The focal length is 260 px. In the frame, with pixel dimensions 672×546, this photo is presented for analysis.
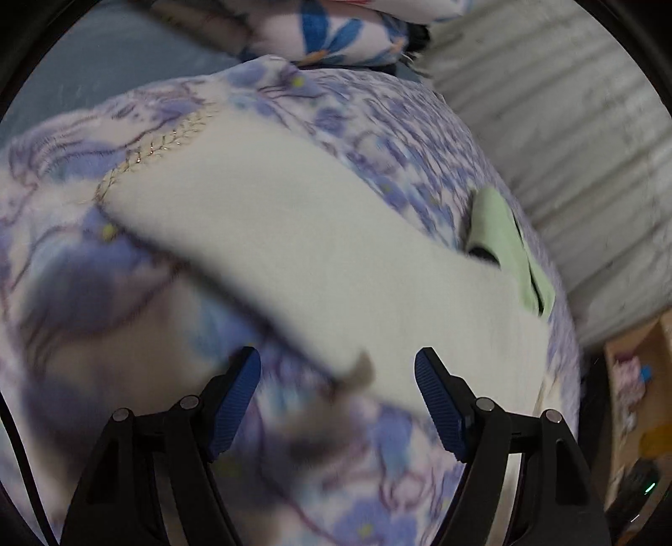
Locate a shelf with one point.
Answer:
[633, 378]

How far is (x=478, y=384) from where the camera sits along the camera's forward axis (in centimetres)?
20.3

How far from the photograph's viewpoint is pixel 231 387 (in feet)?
0.27

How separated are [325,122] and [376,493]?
0.35 m

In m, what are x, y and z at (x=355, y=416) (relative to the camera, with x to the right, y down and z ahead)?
(0.012, 0.076, 0.136)

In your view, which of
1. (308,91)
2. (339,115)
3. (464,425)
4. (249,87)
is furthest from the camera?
(339,115)

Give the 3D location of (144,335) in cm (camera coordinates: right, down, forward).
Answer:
(-8.0, 2.1, 8.6)

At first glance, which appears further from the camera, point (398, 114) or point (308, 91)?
point (398, 114)

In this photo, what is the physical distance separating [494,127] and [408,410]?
1.36 metres

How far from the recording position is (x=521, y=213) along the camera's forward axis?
0.95m

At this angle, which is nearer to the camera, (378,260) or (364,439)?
(364,439)

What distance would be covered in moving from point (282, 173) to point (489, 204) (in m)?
0.40

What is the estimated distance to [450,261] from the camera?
0.25 meters

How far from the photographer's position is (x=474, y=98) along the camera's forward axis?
2.866ft

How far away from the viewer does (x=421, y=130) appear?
45.5cm

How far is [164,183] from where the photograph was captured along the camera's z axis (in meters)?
0.11

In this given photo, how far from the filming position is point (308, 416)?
0.388 ft
